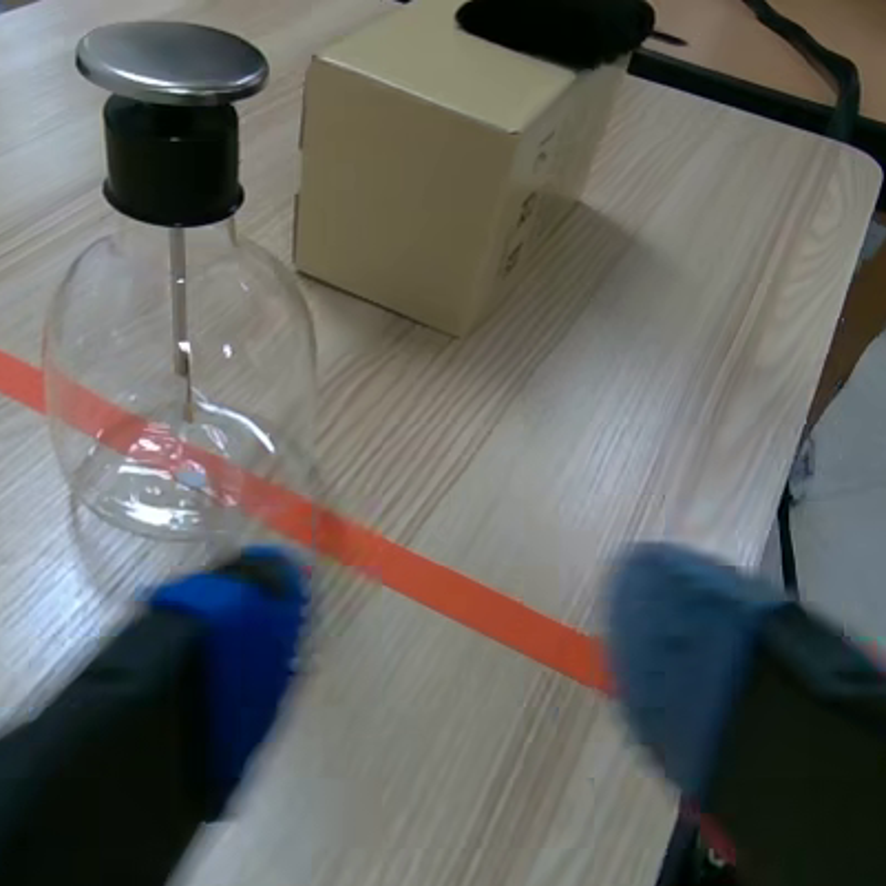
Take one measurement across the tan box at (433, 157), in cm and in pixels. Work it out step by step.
Physical span ≈ 12.4 cm
Edge pixels: (373, 302), (482, 41)
Span in the image = √((482 - 373)² + (302 - 41)²) = 283 px
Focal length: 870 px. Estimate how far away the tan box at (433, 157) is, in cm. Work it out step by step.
Distance = focal length · physical span / span in the image = 870 · 12.4 / 283 = 38.1 cm
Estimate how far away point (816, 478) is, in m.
1.48
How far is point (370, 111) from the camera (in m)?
0.36
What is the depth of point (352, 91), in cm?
35.8
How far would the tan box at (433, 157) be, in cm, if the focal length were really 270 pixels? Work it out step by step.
Distance = focal length · physical span / span in the image = 270 · 12.4 / 283 = 11.8 cm
